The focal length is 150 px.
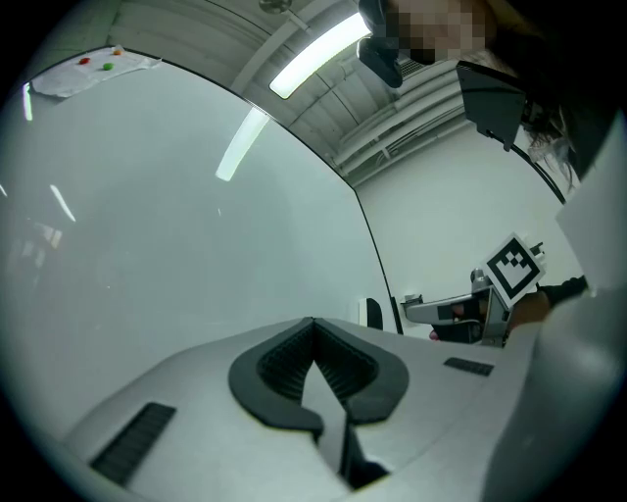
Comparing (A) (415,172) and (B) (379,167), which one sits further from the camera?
(B) (379,167)

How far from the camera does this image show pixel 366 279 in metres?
0.425

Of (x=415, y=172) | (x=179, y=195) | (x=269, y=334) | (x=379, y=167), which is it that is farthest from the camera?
(x=379, y=167)

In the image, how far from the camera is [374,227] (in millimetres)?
1571

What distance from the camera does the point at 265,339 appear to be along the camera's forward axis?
73 millimetres

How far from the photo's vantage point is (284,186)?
295 millimetres

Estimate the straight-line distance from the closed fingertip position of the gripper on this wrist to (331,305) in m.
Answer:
0.161

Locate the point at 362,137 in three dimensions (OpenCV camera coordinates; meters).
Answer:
(0.510, -1.143, 1.262)

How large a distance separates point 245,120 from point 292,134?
0.217m

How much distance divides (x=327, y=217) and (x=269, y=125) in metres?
0.340

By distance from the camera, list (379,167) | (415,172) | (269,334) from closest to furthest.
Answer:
1. (269,334)
2. (415,172)
3. (379,167)

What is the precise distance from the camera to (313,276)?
25.6 centimetres

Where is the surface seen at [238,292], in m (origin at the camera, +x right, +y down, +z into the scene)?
(-0.083, 0.049, 0.152)

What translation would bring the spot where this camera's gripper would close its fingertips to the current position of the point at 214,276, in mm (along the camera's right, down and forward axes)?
(-113, -25, 29)

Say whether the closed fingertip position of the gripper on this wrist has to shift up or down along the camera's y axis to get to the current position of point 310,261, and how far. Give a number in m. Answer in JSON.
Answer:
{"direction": "up", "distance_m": 0.032}

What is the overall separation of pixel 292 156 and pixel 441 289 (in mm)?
1429

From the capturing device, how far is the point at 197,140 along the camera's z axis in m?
0.168

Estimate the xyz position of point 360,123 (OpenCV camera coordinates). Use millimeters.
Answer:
(542, -1460, 1360)

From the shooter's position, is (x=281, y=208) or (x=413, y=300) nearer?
(x=281, y=208)

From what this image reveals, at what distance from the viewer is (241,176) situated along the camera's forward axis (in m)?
0.215

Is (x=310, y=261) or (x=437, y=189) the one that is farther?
(x=437, y=189)

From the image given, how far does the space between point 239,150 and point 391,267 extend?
148.3cm

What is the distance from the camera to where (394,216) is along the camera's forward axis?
144.7 centimetres

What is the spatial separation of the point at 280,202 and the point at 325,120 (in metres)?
1.710

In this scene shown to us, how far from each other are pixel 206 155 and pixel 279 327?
0.840 ft

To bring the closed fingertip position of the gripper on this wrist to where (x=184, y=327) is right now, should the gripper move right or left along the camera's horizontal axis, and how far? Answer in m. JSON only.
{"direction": "left", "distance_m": 0.123}

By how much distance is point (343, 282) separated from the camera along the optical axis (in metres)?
0.320
